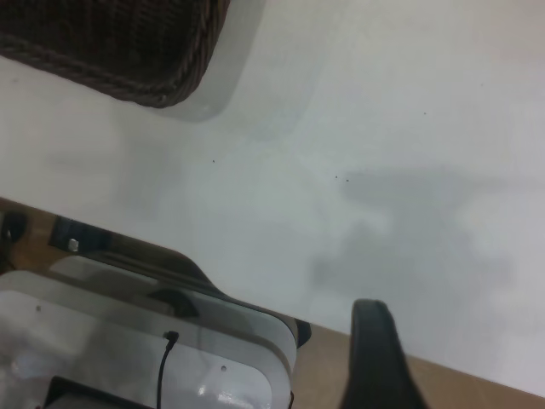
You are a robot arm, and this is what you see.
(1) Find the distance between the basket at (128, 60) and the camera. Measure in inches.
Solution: Maybe 16.4 in.
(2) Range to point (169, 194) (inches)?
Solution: 18.2 in, roughly.
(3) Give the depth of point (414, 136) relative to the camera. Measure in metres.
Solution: Close to 0.437 m.
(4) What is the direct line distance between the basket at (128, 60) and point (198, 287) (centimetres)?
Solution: Close to 77.3 cm.
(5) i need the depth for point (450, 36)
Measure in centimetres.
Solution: Depth: 43.0 cm.
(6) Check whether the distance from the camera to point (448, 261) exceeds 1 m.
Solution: no
